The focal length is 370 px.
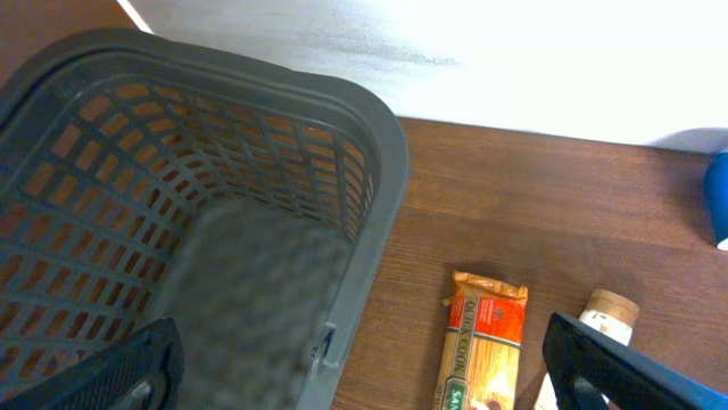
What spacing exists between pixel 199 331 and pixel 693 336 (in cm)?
59.1

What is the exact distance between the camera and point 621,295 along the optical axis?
18.26 inches

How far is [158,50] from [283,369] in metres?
0.34

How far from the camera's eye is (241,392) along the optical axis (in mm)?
411

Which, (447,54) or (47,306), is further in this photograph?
(447,54)

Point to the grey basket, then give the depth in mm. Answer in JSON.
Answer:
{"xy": [375, 149], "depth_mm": 240}

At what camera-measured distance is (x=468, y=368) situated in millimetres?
410

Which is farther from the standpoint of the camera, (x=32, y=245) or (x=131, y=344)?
(x=32, y=245)

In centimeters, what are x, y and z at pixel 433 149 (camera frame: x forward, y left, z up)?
(55.9, -10.3, 8.4)

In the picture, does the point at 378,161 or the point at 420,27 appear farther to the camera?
the point at 420,27

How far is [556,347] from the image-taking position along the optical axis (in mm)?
88

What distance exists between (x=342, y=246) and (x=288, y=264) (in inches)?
2.83

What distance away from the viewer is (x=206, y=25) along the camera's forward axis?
48.8cm

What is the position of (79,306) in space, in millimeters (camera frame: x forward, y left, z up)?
(350, 275, -97)

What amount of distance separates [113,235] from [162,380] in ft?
1.16

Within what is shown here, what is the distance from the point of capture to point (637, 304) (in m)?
0.46

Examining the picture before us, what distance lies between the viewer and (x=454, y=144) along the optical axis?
56.0cm

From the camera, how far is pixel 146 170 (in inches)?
15.23
